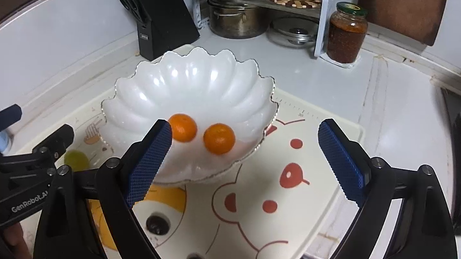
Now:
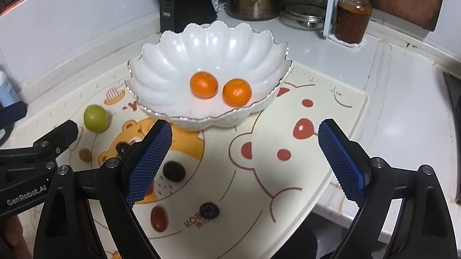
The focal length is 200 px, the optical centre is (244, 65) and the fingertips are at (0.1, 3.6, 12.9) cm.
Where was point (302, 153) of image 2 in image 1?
[290, 203]
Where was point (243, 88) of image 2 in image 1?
[225, 136]
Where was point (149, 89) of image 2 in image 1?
[125, 131]
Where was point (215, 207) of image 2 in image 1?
out of view
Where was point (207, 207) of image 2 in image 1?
out of view
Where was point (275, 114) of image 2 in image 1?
[261, 159]
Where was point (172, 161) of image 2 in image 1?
[155, 214]
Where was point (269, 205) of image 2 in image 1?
out of view
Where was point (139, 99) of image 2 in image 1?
[112, 146]
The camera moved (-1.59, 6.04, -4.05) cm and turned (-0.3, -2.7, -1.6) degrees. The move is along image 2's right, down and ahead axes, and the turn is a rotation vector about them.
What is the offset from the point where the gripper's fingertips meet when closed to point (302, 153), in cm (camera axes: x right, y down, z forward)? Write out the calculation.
Match in image 1: (290, 203)
Lens distortion: too large to triangulate
Depth by eye ~ 25.0 cm
Right of the camera ~ 8.1 cm
Down from the camera ~ 12.2 cm
From the fingertips = (right, down, depth) - fingertips = (8.1, 12.2, 25.0) - (0.1, 3.6, 12.9) = (8.0, 8.6, 12.1) cm
Would the fingertips close on that exact spot? no
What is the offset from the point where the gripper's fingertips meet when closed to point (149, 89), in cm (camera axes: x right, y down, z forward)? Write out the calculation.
Match in image 1: (125, 131)
Lens distortion: too large to triangulate
Depth by eye ~ 32.6 cm
Right of the camera ~ -17.1 cm
Down from the camera ~ 4.3 cm
From the fingertips = (right, down, depth) - fingertips = (-17.1, 4.3, 32.6) - (0.1, 3.6, 12.9) = (-17.2, 0.7, 19.7) cm
Would the fingertips close on that exact spot? no
